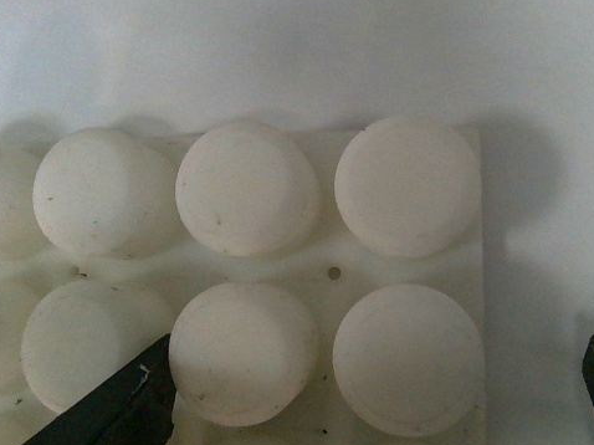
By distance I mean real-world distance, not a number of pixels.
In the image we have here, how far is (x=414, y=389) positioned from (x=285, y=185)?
1.69 inches

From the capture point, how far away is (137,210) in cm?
10.2

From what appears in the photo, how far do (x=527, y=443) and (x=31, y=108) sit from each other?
0.147 metres

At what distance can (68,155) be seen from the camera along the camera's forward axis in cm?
10.5

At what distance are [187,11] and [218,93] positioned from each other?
0.083 feet

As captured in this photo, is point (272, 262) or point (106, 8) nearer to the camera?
point (272, 262)

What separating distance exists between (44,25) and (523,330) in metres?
0.147

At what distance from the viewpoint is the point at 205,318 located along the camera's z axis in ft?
0.297

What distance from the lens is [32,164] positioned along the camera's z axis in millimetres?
118

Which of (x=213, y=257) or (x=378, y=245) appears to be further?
(x=213, y=257)

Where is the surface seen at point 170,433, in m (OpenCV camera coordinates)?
(-0.024, 0.041, 0.096)

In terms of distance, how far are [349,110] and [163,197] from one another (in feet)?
0.156

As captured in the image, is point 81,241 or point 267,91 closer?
point 81,241

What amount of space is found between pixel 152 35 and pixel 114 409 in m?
0.098

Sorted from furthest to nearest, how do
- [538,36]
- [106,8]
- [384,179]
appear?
1. [106,8]
2. [538,36]
3. [384,179]

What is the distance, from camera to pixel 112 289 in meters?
0.103

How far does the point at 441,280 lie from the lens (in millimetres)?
98

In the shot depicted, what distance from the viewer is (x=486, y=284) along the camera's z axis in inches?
4.04

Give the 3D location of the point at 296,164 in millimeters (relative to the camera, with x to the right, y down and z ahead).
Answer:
(0, -11, 95)

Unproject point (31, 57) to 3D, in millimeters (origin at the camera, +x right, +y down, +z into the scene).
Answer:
(-73, -46, 142)

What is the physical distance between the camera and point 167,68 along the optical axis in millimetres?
132

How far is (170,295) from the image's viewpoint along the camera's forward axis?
0.368 ft

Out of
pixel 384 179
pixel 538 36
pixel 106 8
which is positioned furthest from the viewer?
pixel 106 8
